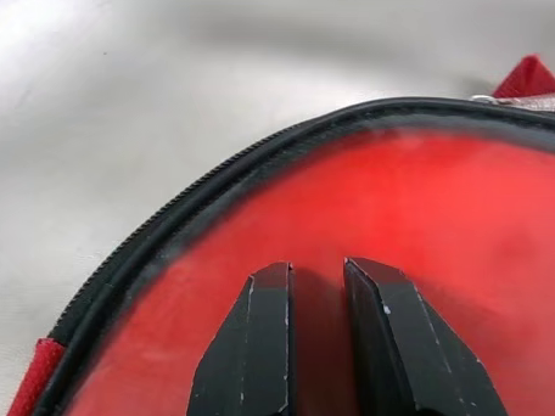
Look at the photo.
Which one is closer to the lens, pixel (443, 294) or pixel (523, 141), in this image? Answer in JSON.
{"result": "pixel (443, 294)"}
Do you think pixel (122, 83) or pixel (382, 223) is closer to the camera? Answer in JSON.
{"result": "pixel (382, 223)"}
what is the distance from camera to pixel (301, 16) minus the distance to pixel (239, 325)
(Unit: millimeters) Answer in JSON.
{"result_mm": 105}
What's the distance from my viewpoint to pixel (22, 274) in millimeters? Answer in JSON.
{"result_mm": 115}
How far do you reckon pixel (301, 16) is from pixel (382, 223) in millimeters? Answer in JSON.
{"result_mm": 101}
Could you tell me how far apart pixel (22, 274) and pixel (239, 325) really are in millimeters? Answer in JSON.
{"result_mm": 70}
